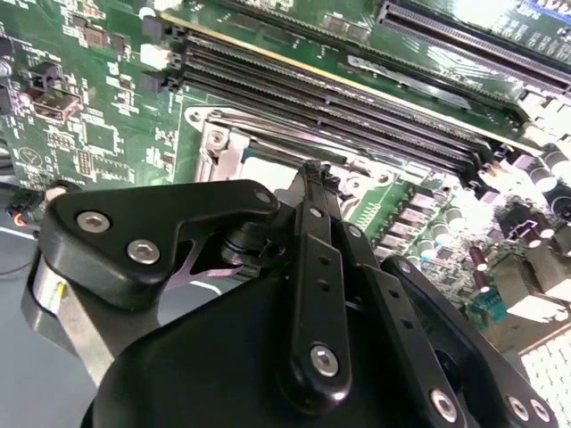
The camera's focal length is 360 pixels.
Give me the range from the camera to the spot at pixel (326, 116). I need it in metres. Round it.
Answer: 0.15 m
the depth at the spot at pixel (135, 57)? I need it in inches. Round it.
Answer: 6 in
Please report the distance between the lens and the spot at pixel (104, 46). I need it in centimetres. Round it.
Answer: 15 cm
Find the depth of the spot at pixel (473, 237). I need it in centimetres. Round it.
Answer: 19 cm
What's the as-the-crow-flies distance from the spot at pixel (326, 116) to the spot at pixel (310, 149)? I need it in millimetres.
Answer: 17 mm
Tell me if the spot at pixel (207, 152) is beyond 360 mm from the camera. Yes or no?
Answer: No
